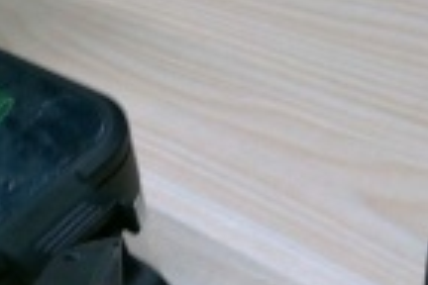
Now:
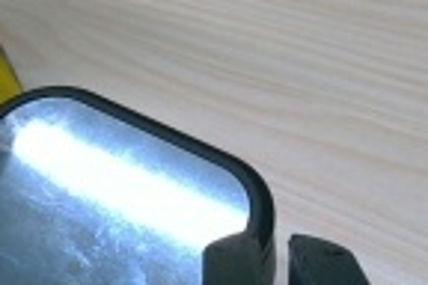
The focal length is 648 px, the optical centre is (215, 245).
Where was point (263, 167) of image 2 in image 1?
[189, 148]
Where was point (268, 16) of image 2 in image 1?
[221, 21]
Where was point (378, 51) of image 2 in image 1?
[315, 57]
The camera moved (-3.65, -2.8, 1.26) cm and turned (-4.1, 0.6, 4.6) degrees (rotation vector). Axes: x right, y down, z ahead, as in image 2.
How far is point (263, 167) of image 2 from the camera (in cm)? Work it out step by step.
Same point in image 1: (189, 148)
Lens distortion: small
With the camera's turn undone = (189, 148) rotated by (4.1, -0.6, -4.6) degrees = (172, 103)
Parallax in x = 172 - 263 = -91 px
Pixels from centre = 172 - 215 = -43 px
Depth = (focal length · move right - pixels from centre · move ahead) / parallax = (648 · (-3.65) - (-43) · 1.26) / (-91) = (-2365.2 - (-54.18)) / (-91) = -2311.02 / (-91) = 25.4 cm
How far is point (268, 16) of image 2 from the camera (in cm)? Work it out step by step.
Same point in image 1: (221, 21)
Lens distortion: small
With the camera's turn undone = (221, 21) rotated by (4.1, -0.6, -4.6) degrees = (194, -32)
Parallax in x = 194 - 268 = -74 px
Pixels from centre = 194 - 215 = -21 px
Depth = (focal length · move right - pixels from centre · move ahead) / parallax = (648 · (-3.65) - (-21) · 1.26) / (-74) = (-2365.2 - (-26.46)) / (-74) = -2338.74 / (-74) = 31.6 cm
